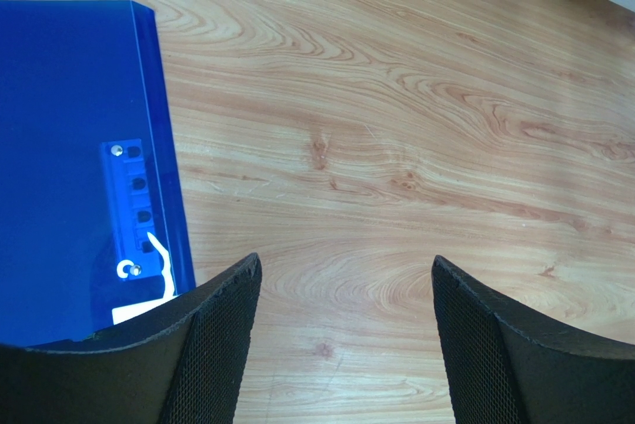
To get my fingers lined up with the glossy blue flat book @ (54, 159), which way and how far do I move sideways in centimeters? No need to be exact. 20 centimetres left
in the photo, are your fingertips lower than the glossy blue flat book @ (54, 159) yes
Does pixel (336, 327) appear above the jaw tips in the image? no
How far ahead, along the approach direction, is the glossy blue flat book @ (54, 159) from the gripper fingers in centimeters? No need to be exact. 11 centimetres
